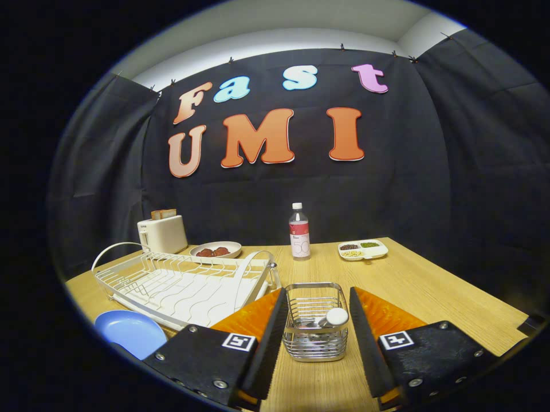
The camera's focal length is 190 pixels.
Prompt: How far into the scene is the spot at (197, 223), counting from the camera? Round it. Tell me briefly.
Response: Depth: 92 centimetres.

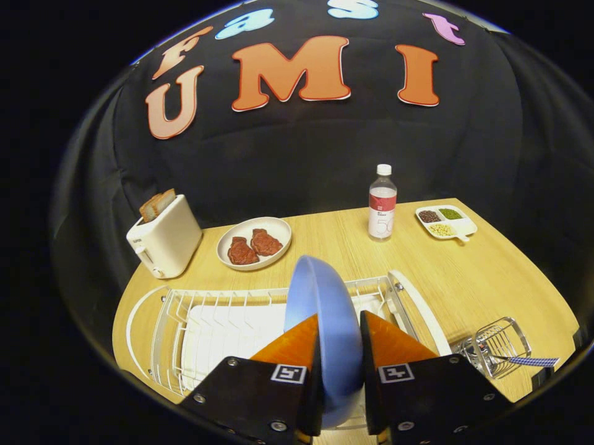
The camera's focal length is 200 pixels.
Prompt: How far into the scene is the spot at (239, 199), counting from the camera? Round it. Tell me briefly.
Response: Depth: 69 centimetres.

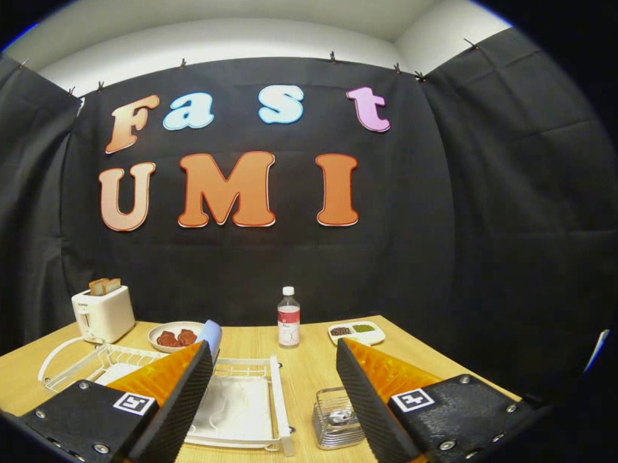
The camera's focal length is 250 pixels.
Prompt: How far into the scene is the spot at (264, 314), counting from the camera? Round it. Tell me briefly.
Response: Depth: 81 centimetres.

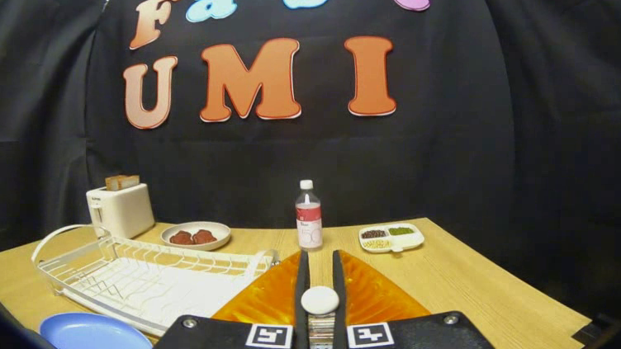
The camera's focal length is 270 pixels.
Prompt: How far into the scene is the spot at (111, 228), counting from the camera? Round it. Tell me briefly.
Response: Depth: 58 centimetres.

